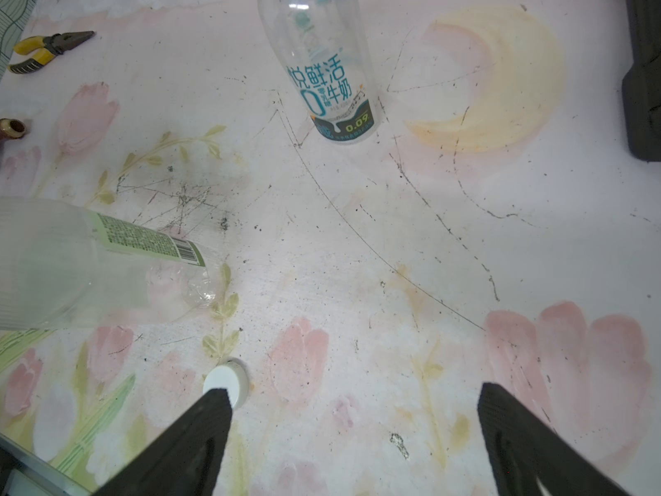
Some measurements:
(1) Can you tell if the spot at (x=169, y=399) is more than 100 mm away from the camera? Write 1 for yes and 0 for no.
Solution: 1
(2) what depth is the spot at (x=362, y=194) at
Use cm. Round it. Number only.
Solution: 26
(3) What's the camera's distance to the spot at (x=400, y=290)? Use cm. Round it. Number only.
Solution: 24
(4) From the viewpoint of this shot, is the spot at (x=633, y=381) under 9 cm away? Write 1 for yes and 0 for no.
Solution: 0
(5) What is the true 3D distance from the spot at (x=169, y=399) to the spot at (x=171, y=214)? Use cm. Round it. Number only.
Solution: 18
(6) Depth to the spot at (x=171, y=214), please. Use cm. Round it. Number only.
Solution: 34
